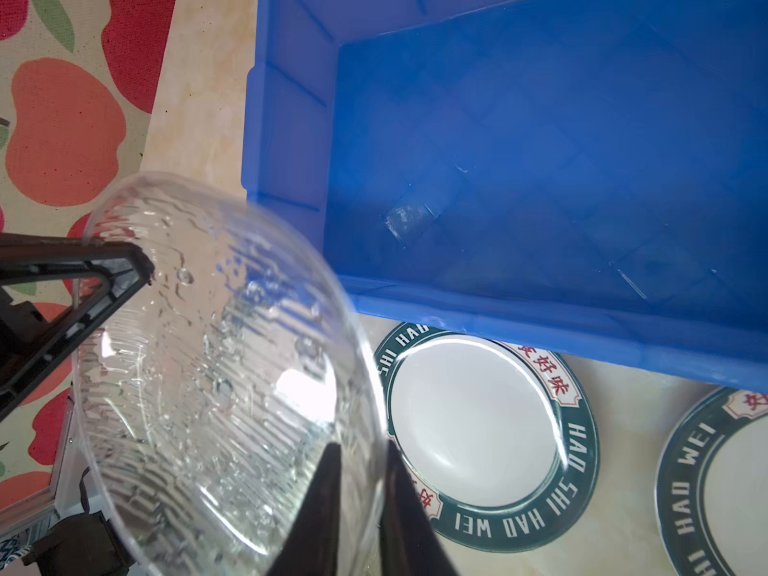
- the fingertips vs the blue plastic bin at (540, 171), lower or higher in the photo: lower
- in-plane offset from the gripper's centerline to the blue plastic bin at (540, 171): right by 5.4 inches / up by 1.8 inches
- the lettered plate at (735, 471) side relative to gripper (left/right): right
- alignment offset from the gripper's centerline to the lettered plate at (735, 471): right by 9.1 inches / down by 4.0 inches
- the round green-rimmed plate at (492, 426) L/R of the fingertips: right
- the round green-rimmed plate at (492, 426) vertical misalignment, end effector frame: down by 5.4 inches
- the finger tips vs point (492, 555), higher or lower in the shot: higher
